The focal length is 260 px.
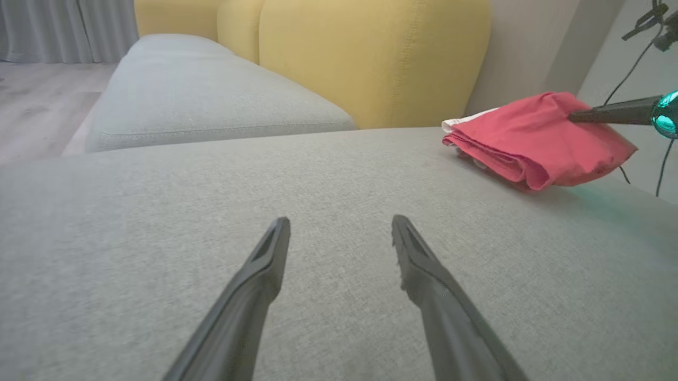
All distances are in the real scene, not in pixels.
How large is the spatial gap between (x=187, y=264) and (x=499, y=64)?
793mm

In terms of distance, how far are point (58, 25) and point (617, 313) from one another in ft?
12.401

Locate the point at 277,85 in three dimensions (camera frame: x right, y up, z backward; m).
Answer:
(-0.175, 0.292, -0.775)

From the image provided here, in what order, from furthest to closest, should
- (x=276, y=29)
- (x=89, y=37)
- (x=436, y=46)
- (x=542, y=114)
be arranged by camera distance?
(x=89, y=37), (x=276, y=29), (x=436, y=46), (x=542, y=114)

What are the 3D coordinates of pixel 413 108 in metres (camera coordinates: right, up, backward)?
(0.192, 0.185, -0.640)

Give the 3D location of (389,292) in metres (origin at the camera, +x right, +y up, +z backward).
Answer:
(0.033, -0.069, -0.163)

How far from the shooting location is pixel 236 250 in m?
0.173

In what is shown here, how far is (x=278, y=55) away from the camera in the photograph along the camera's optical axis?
42.90 inches

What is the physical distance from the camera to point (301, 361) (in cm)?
12.3

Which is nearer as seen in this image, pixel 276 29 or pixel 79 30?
pixel 276 29

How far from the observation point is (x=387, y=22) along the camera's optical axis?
56.9 centimetres

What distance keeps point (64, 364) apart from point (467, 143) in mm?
368

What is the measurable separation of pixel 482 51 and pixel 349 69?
34.3cm

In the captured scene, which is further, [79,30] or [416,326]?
[79,30]

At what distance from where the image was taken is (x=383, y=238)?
0.202m

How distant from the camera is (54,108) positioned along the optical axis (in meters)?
1.340

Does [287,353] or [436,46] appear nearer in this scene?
[287,353]

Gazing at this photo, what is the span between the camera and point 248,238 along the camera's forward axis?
0.183m

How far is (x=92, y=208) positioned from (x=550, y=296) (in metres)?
0.347

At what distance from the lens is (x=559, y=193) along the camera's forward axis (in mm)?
327

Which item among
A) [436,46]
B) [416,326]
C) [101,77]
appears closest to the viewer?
[416,326]

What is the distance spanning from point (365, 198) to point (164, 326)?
0.175m

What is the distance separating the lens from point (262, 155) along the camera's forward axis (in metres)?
0.307
